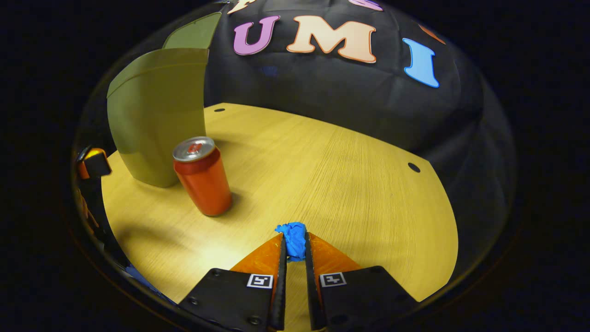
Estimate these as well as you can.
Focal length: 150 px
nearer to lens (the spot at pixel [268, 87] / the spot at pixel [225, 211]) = spot at pixel [225, 211]
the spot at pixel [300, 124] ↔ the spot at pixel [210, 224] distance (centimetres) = 48
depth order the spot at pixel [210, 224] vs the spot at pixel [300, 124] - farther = spot at pixel [300, 124]
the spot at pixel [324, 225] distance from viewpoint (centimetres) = 20
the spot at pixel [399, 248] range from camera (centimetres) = 17
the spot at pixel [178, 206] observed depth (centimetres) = 18
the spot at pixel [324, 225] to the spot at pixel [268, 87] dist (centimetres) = 72
